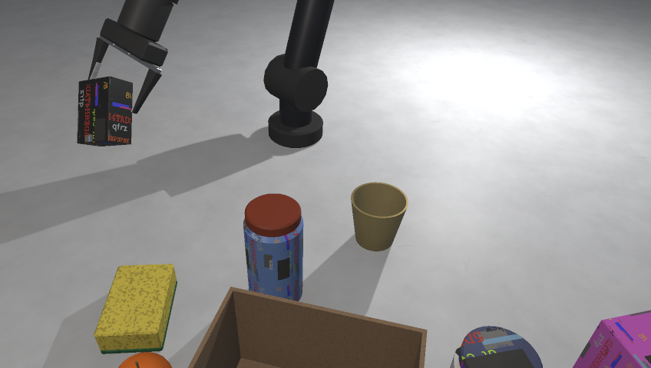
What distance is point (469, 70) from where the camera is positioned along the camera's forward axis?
1261 millimetres

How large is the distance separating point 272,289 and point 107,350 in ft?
0.661

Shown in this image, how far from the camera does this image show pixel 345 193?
816 mm

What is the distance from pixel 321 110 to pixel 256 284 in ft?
1.819

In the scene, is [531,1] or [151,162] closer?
[151,162]

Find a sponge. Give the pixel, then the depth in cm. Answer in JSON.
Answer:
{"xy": [137, 309], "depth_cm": 56.2}

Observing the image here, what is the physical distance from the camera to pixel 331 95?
1.115 meters

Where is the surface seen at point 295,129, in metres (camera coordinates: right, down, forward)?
(-0.057, -0.104, 0.913)

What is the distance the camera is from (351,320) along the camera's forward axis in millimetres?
466

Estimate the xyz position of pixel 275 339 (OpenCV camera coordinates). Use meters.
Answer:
(-0.054, 0.168, 0.515)

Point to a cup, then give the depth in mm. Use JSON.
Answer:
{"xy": [377, 205], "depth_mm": 731}

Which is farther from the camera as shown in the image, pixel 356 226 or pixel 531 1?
pixel 531 1

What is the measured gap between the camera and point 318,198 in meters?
0.801

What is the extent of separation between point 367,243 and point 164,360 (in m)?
0.319

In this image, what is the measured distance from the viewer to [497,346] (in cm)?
46.6

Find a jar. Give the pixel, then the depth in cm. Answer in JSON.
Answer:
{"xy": [274, 246], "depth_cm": 53.5}

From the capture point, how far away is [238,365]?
54.6cm

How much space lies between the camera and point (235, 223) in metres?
0.744

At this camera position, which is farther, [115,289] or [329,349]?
[115,289]

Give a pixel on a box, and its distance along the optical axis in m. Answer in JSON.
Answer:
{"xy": [104, 112], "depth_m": 0.644}

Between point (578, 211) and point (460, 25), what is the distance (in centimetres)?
94.7
